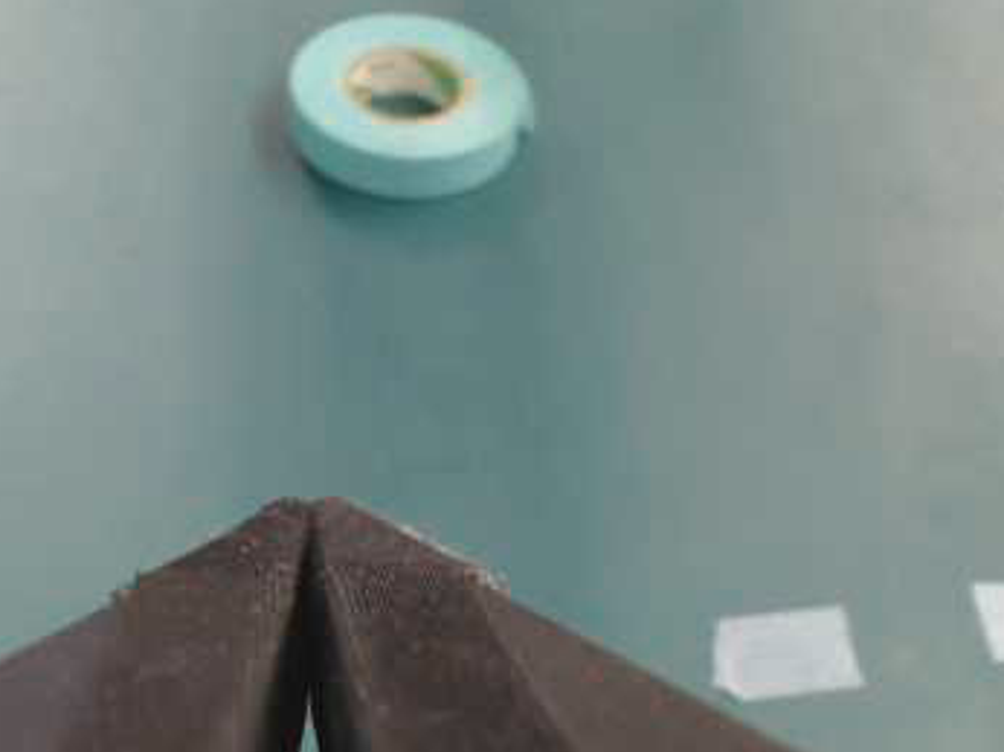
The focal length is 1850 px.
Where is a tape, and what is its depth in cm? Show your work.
Location: (410, 105)
Endpoints: (291, 107), (532, 107)
Size in the image = 532 − 291 = 241 px
Actual size ≈ 5.4 cm
Depth = focal length × actual size ÷ size in the image = 1850 × 5.4 ÷ 241 = 41.5 cm
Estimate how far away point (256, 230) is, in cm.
39.1
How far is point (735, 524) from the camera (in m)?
0.343
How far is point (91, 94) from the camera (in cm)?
42.0
